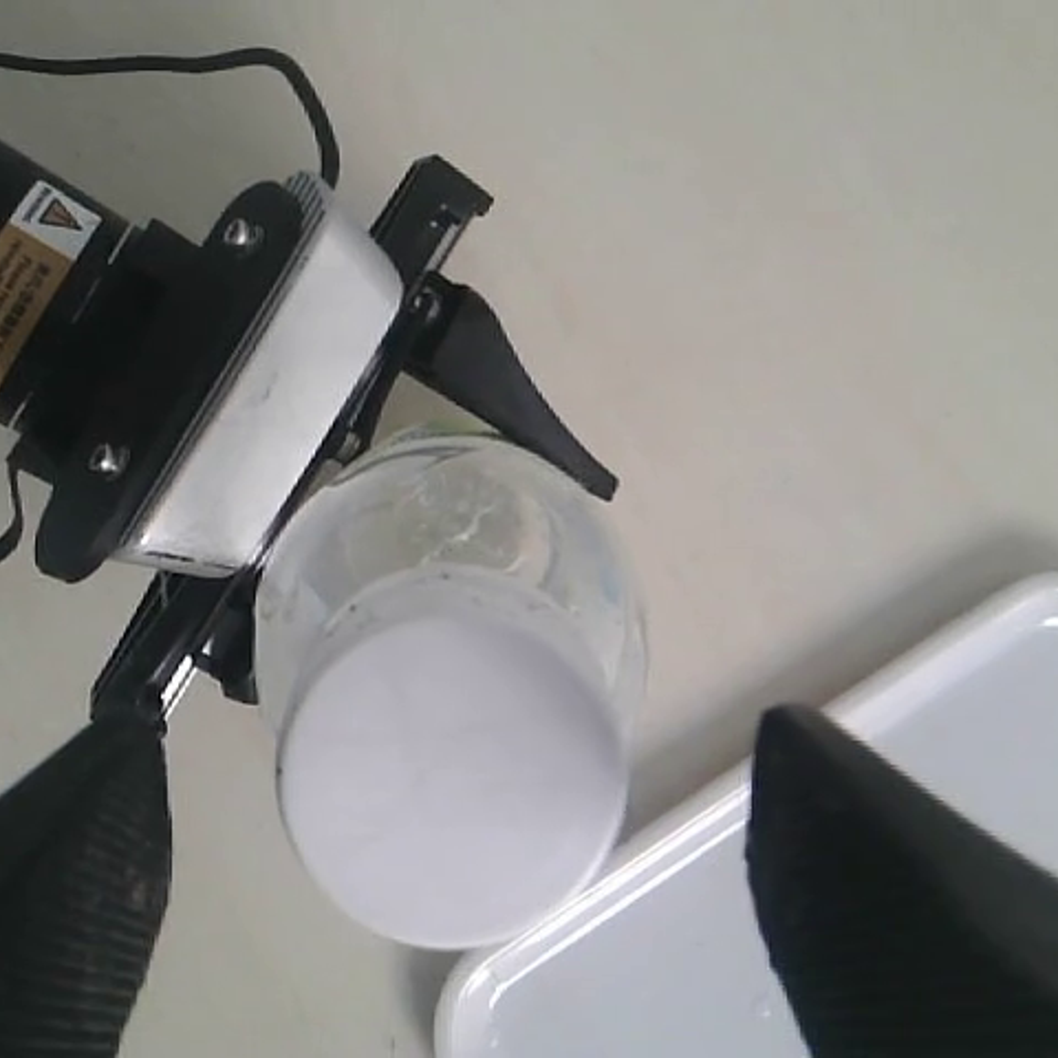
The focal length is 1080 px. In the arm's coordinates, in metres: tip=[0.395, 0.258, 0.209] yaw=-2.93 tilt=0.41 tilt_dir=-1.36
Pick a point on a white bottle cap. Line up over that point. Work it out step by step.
White bottle cap: pixel (448, 779)
Going straight down, the gripper lands at: (465, 792)
Offset right in the image ≈ -0.002 m
Offset up in the image ≈ 0.002 m
Image right, in the arm's axes = (cos(yaw), sin(yaw)) = (cos(-2.93), sin(-2.93)) = (-0.978, -0.210)
Image up, in the arm's axes = (-sin(yaw), cos(yaw)) = (0.210, -0.978)
Move = offset right × image right + offset up × image up = -0.002 × (-0.978, -0.210) + 0.002 × (0.210, -0.978) = (0.002, -0.002) m
Goal = tip + move = (0.395, 0.258) + (0.002, -0.002) = (0.397, 0.256) m
Distance to move = √(0.002² + (-0.002)²) = 0.003 m
Lined up already (within 0.02 m)? 0.003 < 0.02, so yes
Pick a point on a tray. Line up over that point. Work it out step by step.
Tray: pixel (675, 970)
Going straight down, the gripper lands at: (465, 792)
Offset right in the image ≈ 0.073 m
Offset up in the image ≈ -0.102 m
Image right, in the arm's axes = (cos(yaw), sin(yaw)) = (cos(-2.93), sin(-2.93)) = (-0.978, -0.210)
Image up, in the arm's axes = (-sin(yaw), cos(yaw)) = (0.210, -0.978)
Move = offset right × image right + offset up × image up = 0.073 × (-0.978, -0.210) + (-0.102) × (0.210, -0.978) = (-0.093, 0.084) m
Goal = tip + move = (0.395, 0.258) + (-0.093, 0.084) = (0.302, 0.342) m
Distance to move = √((-0.093)² + 0.084²) = 0.125 m
Lined up already (within 0.02 m)? 0.125 ≥ 0.02, so no
